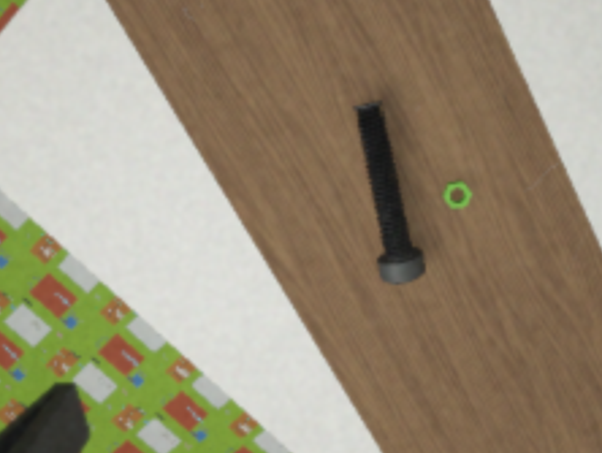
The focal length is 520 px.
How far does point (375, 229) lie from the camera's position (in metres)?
0.349

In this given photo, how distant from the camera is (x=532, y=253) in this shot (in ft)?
1.096

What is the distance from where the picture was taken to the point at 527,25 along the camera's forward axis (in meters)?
0.295

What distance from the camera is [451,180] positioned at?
0.330 metres

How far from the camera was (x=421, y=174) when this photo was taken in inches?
13.09

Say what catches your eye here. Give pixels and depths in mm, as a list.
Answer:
- bolt (386, 199): 320 mm

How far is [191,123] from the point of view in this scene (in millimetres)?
351
